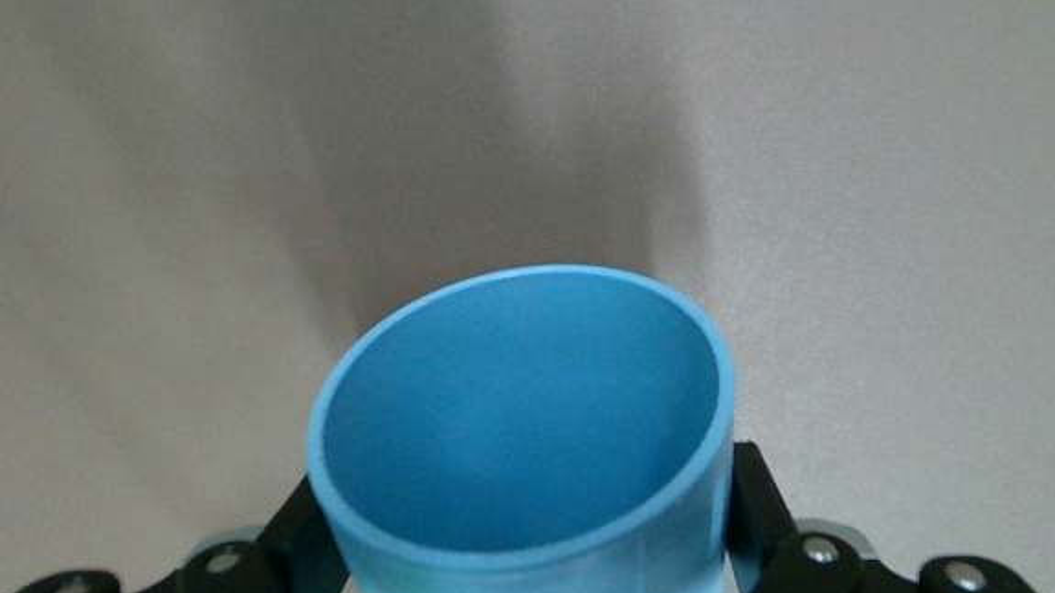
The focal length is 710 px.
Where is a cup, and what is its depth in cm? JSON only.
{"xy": [520, 447], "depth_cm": 18.1}
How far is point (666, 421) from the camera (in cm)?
16.7
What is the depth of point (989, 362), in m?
0.206
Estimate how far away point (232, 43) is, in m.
0.182
